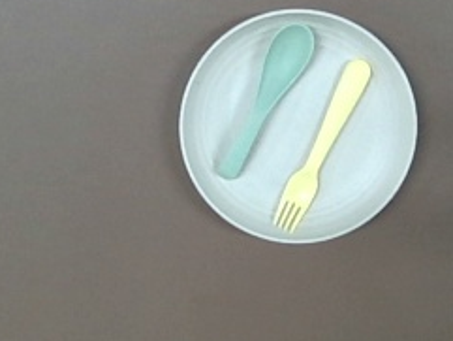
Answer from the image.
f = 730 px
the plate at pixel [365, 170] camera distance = 24.9 inches
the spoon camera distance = 24.1 inches
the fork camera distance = 25.0 inches
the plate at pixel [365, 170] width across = 7.9 inches
